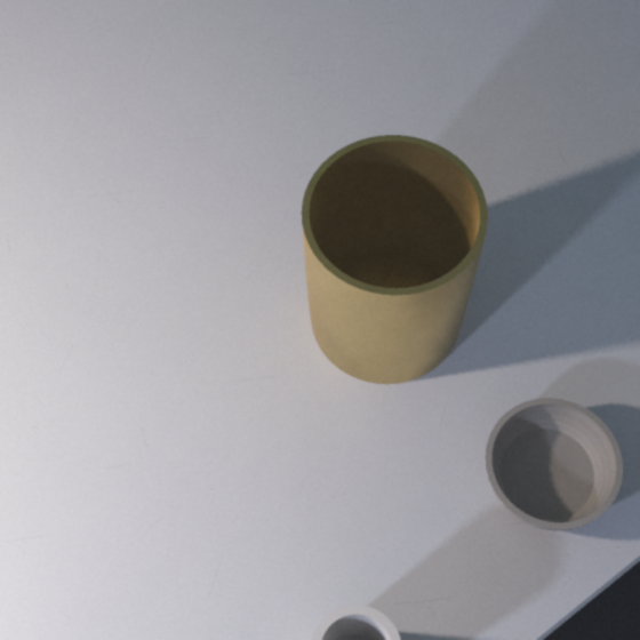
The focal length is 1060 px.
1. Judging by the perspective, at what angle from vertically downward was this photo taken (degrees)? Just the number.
25
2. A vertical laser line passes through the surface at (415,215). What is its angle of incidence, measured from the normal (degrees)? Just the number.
89
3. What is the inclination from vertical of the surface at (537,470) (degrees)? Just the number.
90
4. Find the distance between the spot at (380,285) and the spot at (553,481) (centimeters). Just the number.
16
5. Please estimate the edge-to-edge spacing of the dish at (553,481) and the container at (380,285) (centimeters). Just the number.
5
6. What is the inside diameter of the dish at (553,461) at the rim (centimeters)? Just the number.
7
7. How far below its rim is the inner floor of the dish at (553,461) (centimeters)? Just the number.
2
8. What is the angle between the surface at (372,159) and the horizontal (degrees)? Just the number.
90
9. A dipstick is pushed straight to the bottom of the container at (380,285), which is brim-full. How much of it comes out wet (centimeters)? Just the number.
12
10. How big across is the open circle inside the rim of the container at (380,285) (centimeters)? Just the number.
9
